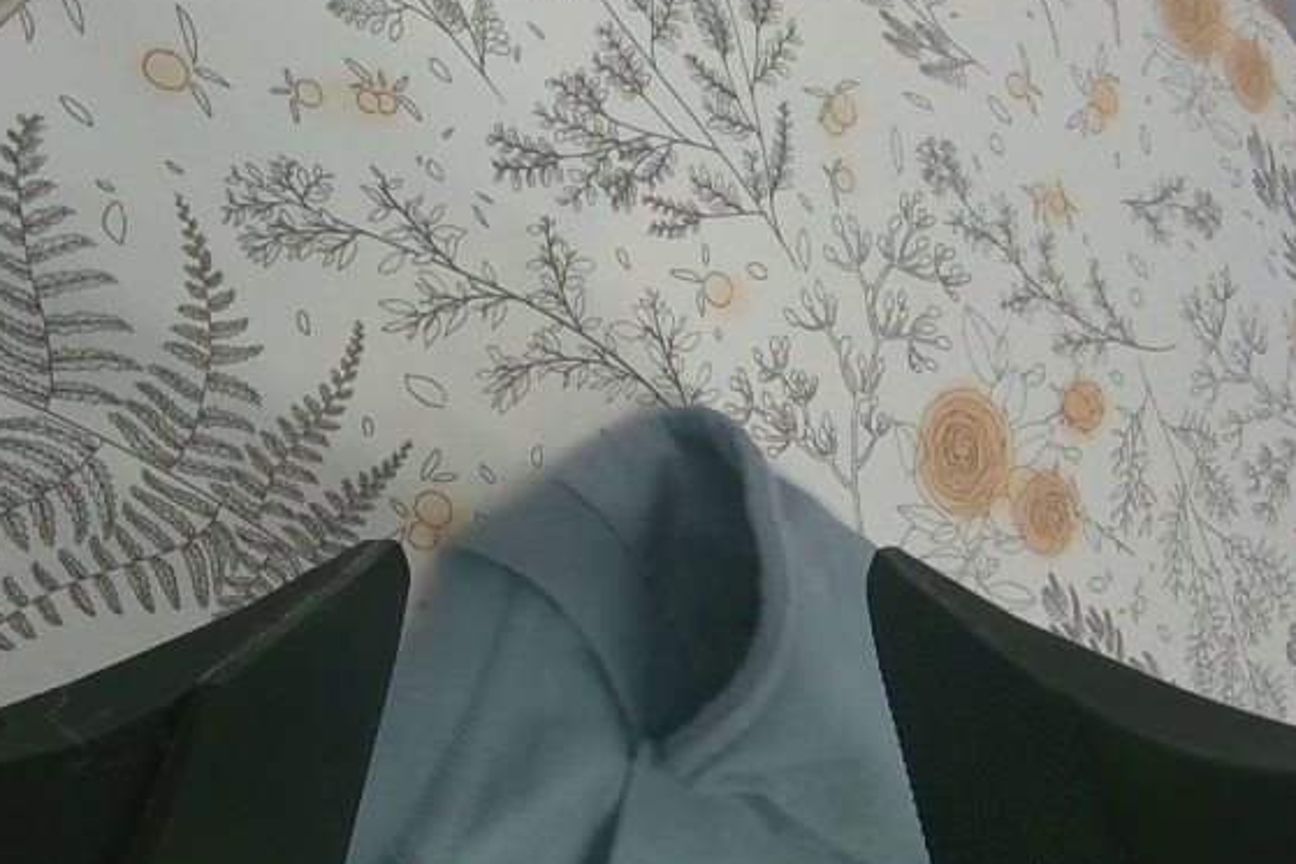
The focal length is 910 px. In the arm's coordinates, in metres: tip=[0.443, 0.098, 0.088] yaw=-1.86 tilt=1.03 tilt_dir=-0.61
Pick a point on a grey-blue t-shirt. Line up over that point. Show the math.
Grey-blue t-shirt: pixel (638, 758)
Spot straight below the gripper: (504, 552)
Error right in the picture ≈ 0.034 m
Error up in the picture ≈ -0.049 m
Picture right, in the arm's axes = (cos(yaw), sin(yaw)) = (cos(-1.86), sin(-1.86)) = (-0.285, -0.958)
Picture up, in the arm's axes = (-sin(yaw), cos(yaw)) = (0.958, -0.285)
Move = error right · picture right + error up · picture up = 0.034 · (-0.285, -0.958) + (-0.049) · (0.958, -0.285) = (-0.057, -0.019) m
Target = tip + move = (0.443, 0.098) + (-0.057, -0.019) = (0.386, 0.079) m
Distance to move = √((-0.057)² + (-0.019)²) = 0.060 m
Lined up to begin with (within 0.02 m)? 0.060 ≥ 0.02, so no
